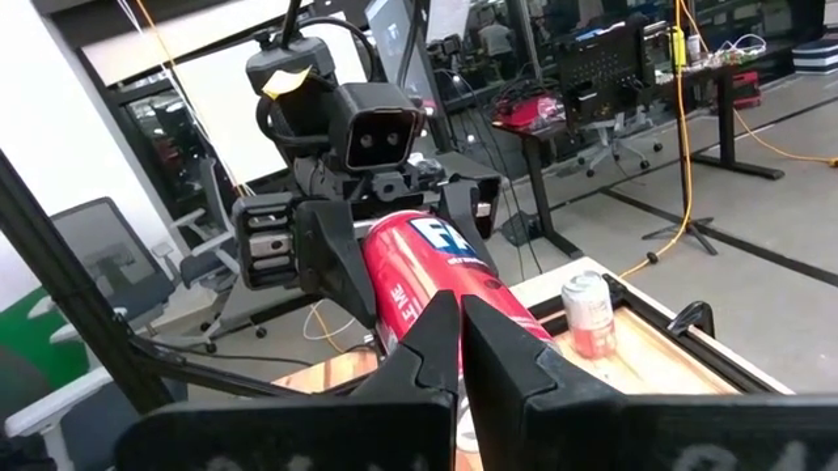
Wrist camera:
Question: Set the gripper width for the can located at (585, 296): how wide is it?
Answer: I'd put it at 6.2 centimeters.

Question: how long is the can located at (585, 296) actually, not in the image
Answer: I make the can located at (585, 296) about 13.1 centimeters.

Question: how far away is the can located at (585, 296) from the camera in this shot
Answer: That's 60.1 centimeters.

